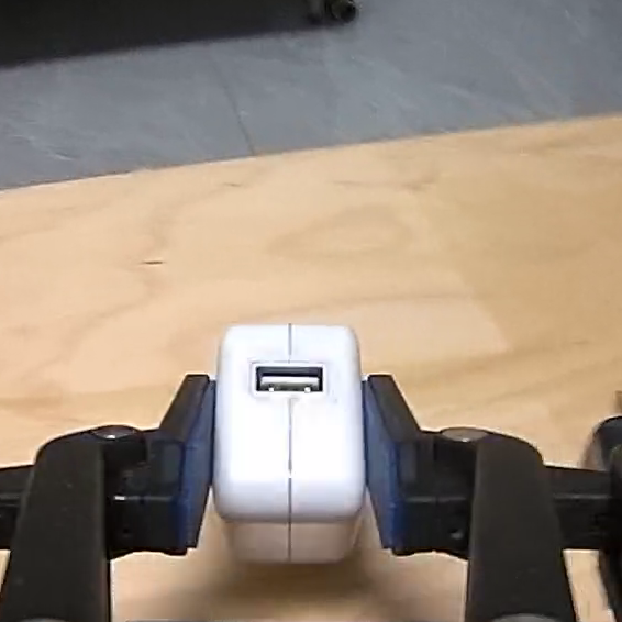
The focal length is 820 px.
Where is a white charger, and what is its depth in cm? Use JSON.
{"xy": [289, 448], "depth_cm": 12.4}
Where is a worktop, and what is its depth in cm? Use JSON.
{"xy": [402, 229], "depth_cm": 28.8}
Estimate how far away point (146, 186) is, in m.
0.304
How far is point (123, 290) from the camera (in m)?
0.260
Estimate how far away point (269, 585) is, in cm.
17.9
